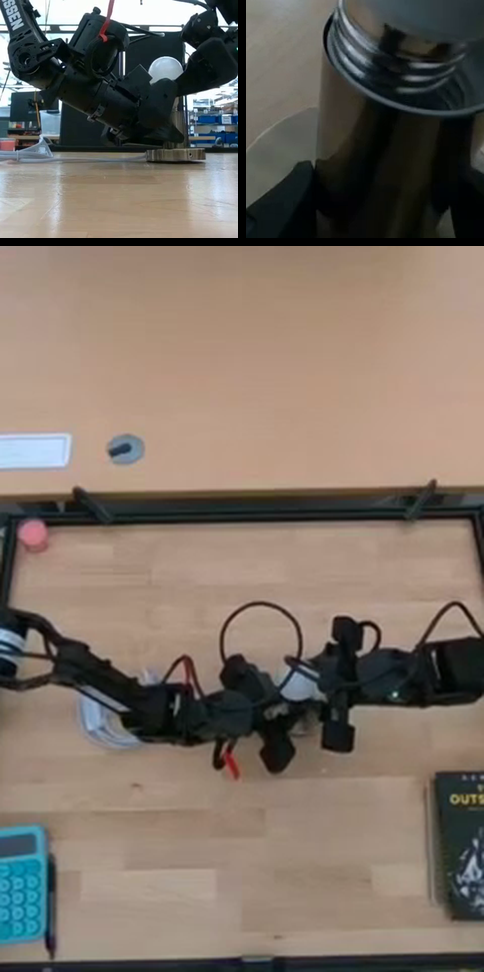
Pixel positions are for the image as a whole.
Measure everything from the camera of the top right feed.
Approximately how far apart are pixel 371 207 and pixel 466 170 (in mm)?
25

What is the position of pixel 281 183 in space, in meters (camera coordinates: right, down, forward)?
(-0.020, 0.016, 0.089)

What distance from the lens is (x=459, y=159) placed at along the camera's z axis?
0.08 metres

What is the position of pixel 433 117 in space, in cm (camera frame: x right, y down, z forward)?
(1.3, 0.0, 6.9)

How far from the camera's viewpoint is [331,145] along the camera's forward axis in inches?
3.39

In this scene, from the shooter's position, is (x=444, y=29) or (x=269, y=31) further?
(x=269, y=31)

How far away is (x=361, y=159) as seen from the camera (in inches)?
3.21

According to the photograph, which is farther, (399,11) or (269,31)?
(269,31)

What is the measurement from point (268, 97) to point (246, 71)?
2.2 centimetres

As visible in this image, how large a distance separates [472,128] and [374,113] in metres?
0.02

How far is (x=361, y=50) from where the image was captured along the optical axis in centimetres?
6.9

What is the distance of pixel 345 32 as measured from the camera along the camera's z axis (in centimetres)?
7.1

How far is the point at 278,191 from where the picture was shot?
0.276ft

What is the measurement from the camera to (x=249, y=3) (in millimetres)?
230

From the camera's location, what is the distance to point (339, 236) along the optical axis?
11.1 cm
